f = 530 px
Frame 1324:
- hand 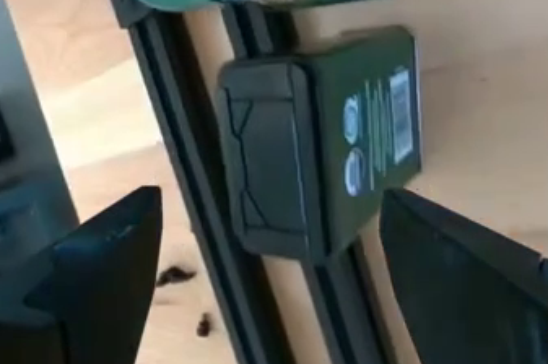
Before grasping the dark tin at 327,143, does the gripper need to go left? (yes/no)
No.
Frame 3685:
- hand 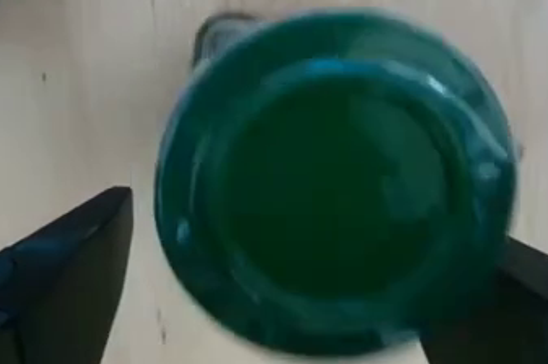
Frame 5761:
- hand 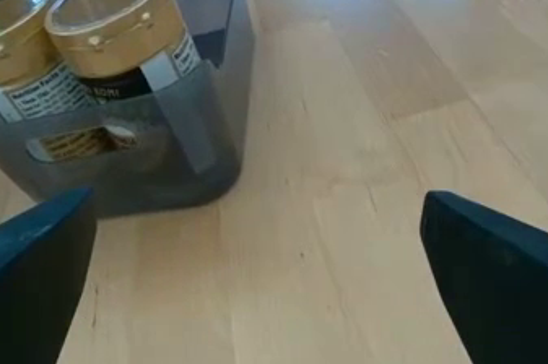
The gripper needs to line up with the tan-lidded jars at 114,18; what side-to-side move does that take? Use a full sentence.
Laterally, the tan-lidded jars at 114,18 lie away from the gripper tips by 50 mm left.
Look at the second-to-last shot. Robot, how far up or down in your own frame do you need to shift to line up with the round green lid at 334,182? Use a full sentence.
Aligning the fingers with the round green lid at 334,182, as seen in the wrist camera, takes a vertical move of 27 mm up.
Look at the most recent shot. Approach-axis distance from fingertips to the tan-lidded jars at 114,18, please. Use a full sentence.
Ignoring sideways offset, the tan-lidded jars at 114,18 are ahead of the fingertips along the gripper's axis by 118 mm.
